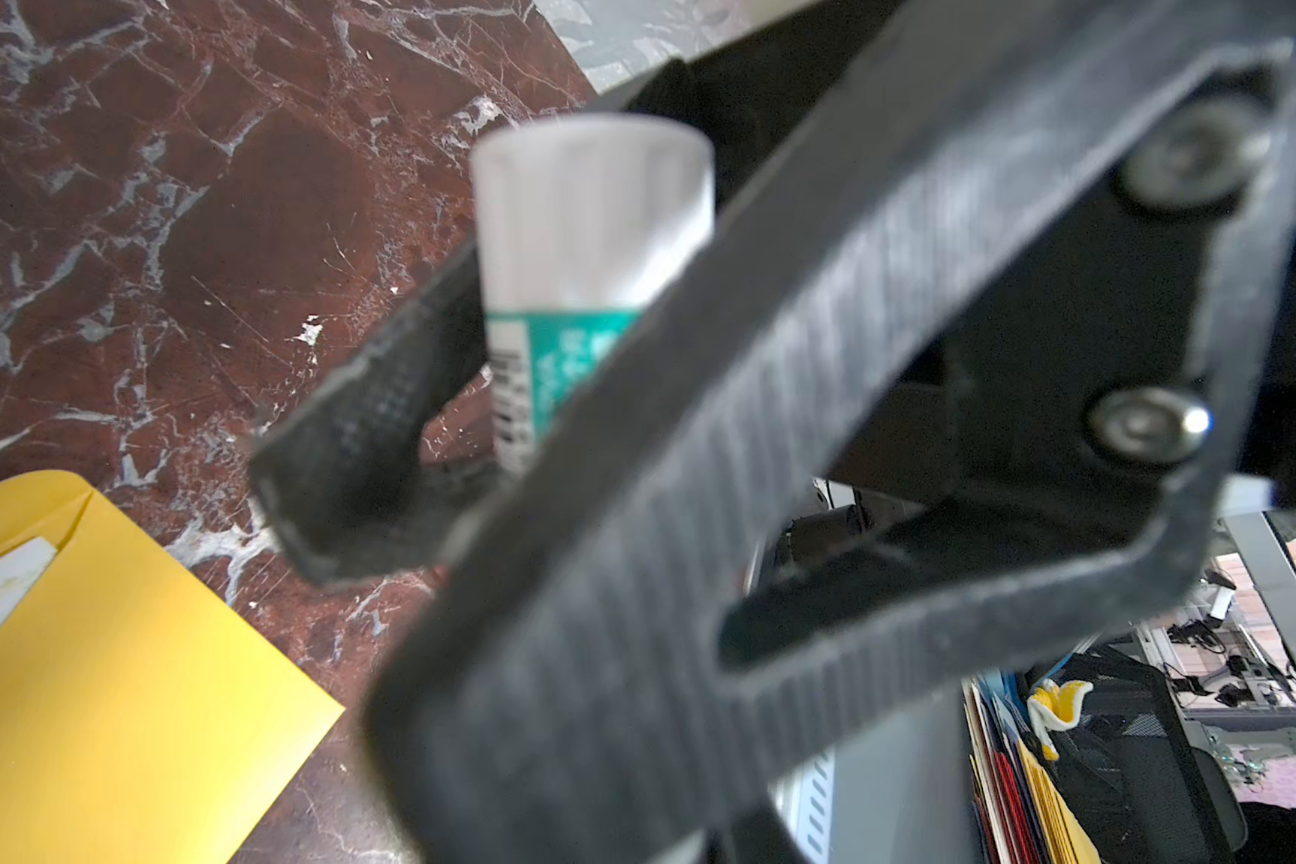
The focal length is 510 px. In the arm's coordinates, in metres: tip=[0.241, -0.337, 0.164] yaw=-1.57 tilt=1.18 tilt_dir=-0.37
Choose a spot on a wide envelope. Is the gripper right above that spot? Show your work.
Wide envelope: pixel (124, 730)
Spot straight below the gripper: (620, 697)
Gap right in the image: about -0.066 m
Gap up in the image: about -0.003 m
Image right, in the arm's axes = (cos(yaw), sin(yaw)) = (cos(-1.57), sin(-1.57)) = (0.001, -1.000)
Image up, in the arm's axes = (-sin(yaw), cos(yaw)) = (1.000, 0.001)
Move = gap right * image right + gap up * image up = -0.066 * (0.001, -1.000) + (-0.003) * (1.000, 0.001) = (-0.003, 0.066) m
Goal = tip + move = (0.241, -0.337) + (-0.003, 0.066) = (0.238, -0.271) m
Distance to move = sqrt((-0.003)^2 + 0.066^2) = 0.066 m
Lined up (within 0.02 m)? 0.066 >= 0.02, so no
